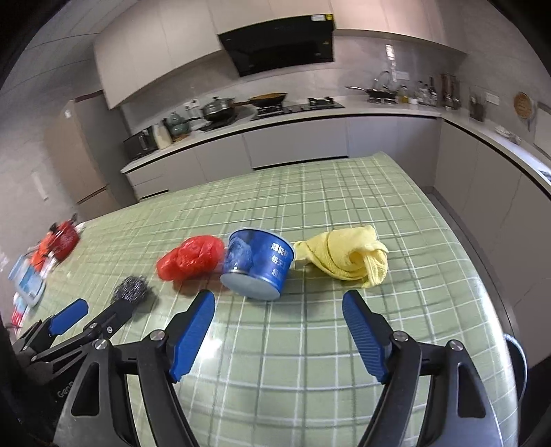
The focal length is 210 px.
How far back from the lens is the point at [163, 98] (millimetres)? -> about 1555 millimetres
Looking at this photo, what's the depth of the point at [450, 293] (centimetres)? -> about 17.7 centimetres
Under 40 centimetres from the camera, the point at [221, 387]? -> yes
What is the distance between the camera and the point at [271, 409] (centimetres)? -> about 14.4 centimetres
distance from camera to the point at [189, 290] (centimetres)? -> about 26.9 centimetres
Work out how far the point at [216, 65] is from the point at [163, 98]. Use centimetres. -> about 64.6 centimetres
